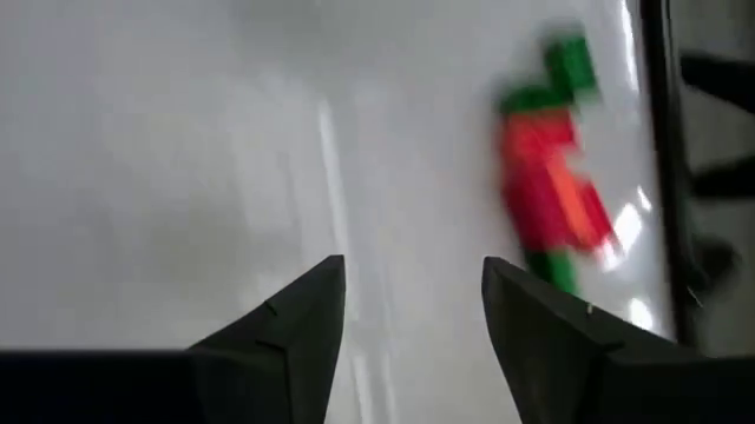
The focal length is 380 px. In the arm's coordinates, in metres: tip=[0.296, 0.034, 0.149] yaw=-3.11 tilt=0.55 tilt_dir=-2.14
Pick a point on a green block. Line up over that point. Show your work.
Green block: at (533, 98)
Where the gripper would land: (316, 260)
Offset right in the image ≈ 0.172 m
Offset up in the image ≈ 0.130 m
Image right, in the arm's axes = (cos(yaw), sin(yaw)) = (cos(-3.11), sin(-3.11)) = (-1.000, -0.032)
Image up, in the arm's axes = (-sin(yaw), cos(yaw)) = (0.032, -1.000)
Move = offset right × image right + offset up × image up = 0.172 × (-1.000, -0.032) + 0.130 × (0.032, -1.000) = (-0.168, -0.136) m
New position = tip + move = (0.296, 0.034) + (-0.168, -0.136) = (0.128, -0.102) m
Distance to move = √((-0.168)² + (-0.136)²) = 0.216 m
Already lined up (within 0.02 m)? 0.216 ≥ 0.02, so no
